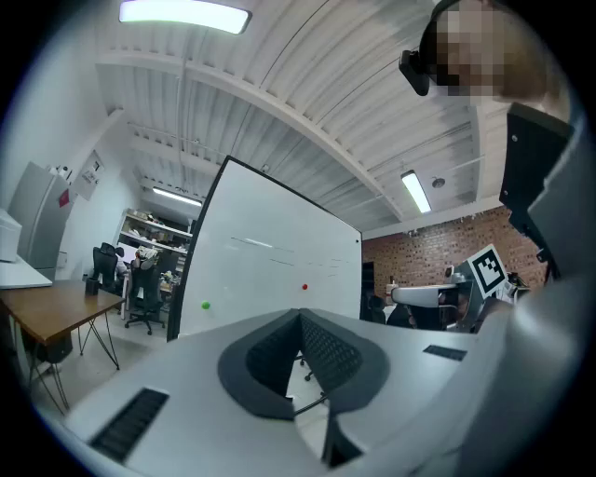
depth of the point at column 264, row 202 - 73.7 cm
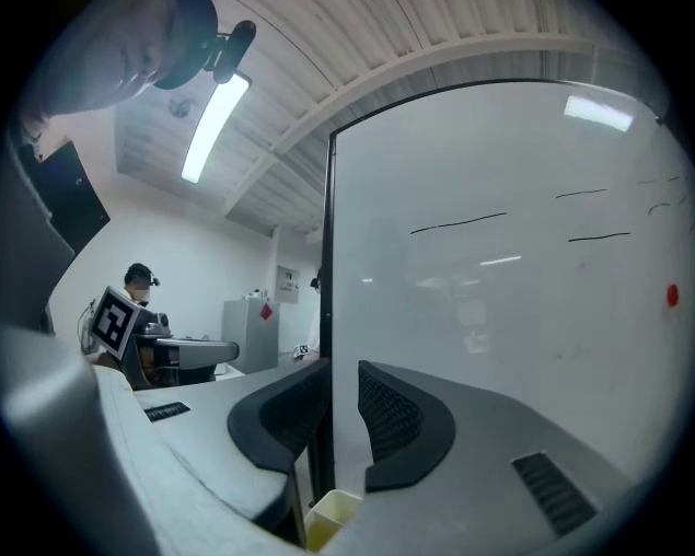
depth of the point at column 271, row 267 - 295.0 cm
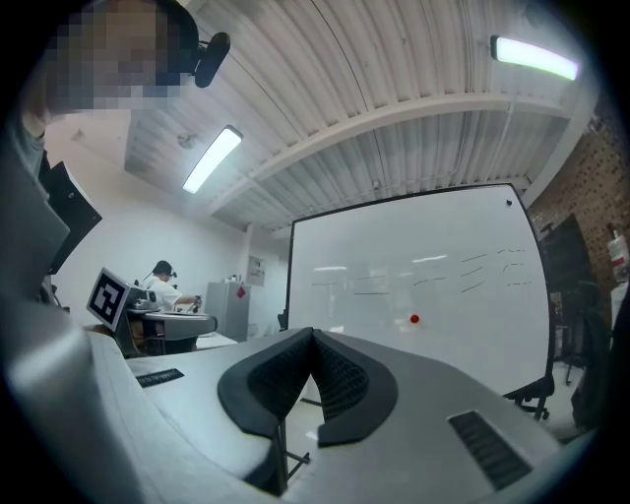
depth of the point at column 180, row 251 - 227.2 cm
